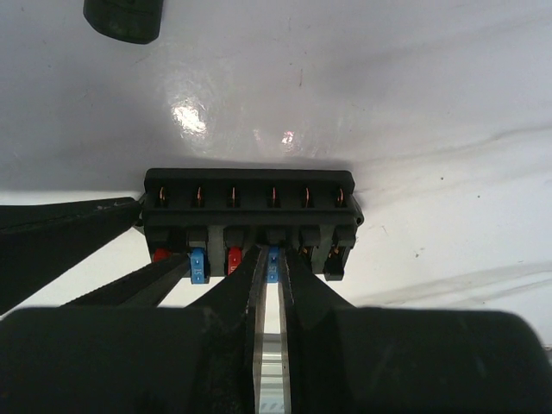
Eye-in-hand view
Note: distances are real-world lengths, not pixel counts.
What distance separates the spot at pixel <469, 188> from the spot at pixel <466, 208>? Tell me briefly. Somewhere around 15 millimetres.
Estimate the camera's range to the spot at pixel <538, 315>. Tell me briefly. Looks like 284 millimetres.
Which is the more distant of the spot at pixel <236, 117> and the spot at pixel <339, 366>? Answer in a sentence. It's the spot at pixel <236, 117>.
From this vantage point, how far off is the spot at pixel <341, 122>? Answer in a sentence. It's 143 millimetres away.
